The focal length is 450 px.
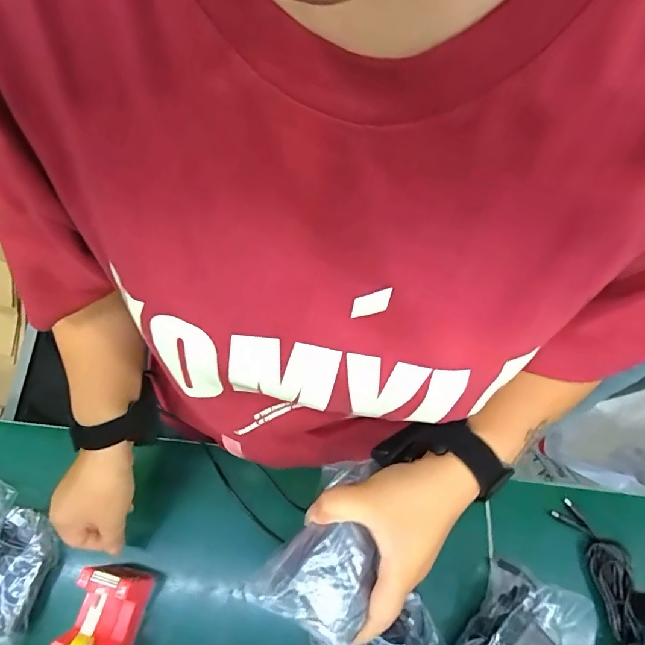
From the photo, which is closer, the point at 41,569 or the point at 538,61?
the point at 538,61

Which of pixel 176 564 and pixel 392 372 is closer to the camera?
pixel 392 372

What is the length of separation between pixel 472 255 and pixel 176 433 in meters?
0.39

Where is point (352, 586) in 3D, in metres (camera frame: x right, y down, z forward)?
(0.019, 0.171, 0.280)

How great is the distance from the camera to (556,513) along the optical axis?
49.5 cm

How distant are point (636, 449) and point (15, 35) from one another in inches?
51.98

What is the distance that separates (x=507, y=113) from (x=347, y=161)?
0.188 feet

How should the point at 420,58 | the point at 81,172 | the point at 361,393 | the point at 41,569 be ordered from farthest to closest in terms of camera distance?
the point at 41,569, the point at 361,393, the point at 81,172, the point at 420,58

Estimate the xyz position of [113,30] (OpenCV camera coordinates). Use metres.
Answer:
(-0.076, -0.104, 0.162)

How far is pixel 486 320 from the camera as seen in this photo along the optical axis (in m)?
0.22

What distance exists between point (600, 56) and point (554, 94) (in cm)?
1.5

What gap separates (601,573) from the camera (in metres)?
0.47

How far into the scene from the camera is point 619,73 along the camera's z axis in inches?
6.74

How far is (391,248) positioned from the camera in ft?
0.64

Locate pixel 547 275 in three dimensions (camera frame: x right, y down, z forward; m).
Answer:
(0.096, -0.019, 0.209)

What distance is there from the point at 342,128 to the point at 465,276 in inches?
3.32

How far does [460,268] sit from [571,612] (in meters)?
0.42

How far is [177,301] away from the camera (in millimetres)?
212

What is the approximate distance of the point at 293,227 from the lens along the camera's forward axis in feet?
0.63

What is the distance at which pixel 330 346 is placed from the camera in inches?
8.76

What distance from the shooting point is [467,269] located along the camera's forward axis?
0.678 feet

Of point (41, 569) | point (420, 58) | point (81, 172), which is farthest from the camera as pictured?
point (41, 569)

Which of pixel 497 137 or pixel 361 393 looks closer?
pixel 497 137
